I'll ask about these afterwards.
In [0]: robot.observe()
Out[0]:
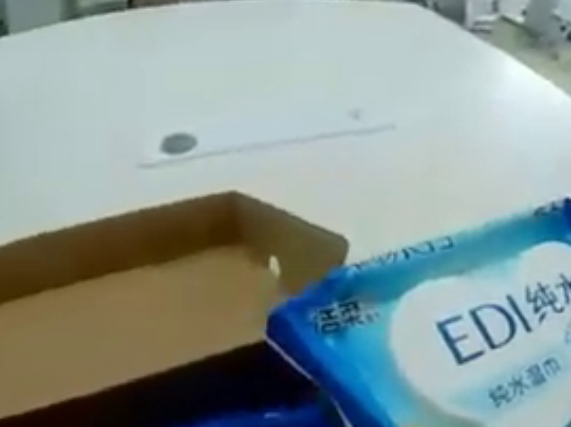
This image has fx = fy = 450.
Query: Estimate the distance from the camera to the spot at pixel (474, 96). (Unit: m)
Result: 0.625 metres
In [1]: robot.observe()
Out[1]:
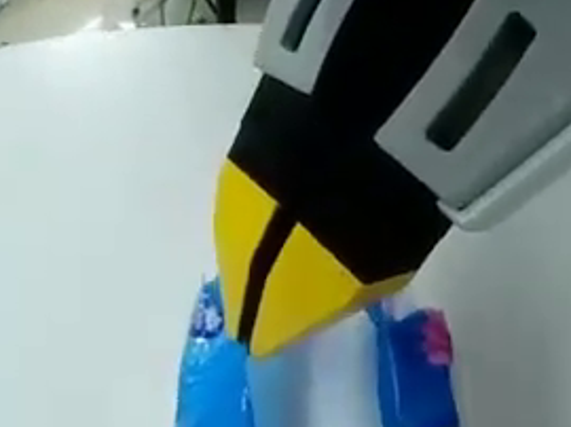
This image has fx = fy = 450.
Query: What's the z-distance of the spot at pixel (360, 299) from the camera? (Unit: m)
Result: 0.085 metres
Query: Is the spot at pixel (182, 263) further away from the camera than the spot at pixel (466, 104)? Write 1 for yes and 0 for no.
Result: 1
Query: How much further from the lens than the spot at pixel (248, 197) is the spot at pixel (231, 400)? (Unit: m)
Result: 0.027 metres
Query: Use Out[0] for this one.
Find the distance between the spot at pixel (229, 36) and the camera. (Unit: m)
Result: 0.729 metres
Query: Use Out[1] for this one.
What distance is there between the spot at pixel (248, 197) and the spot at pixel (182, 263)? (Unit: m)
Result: 0.135 metres
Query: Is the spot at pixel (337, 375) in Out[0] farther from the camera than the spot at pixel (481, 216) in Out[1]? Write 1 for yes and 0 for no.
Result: 1
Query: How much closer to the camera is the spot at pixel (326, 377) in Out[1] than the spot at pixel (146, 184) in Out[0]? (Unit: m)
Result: 0.233 metres
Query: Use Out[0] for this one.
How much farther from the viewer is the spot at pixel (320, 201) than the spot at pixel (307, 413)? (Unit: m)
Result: 0.209 metres
